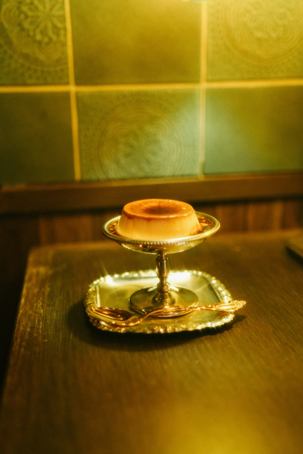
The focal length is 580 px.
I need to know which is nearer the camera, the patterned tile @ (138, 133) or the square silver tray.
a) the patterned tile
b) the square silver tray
b

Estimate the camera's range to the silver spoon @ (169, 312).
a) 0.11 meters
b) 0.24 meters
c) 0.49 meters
c

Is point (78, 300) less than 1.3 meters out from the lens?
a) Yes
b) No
a

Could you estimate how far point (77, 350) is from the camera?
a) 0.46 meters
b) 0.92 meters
a

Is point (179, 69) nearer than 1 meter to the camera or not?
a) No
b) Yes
b

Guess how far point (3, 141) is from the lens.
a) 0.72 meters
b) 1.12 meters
a

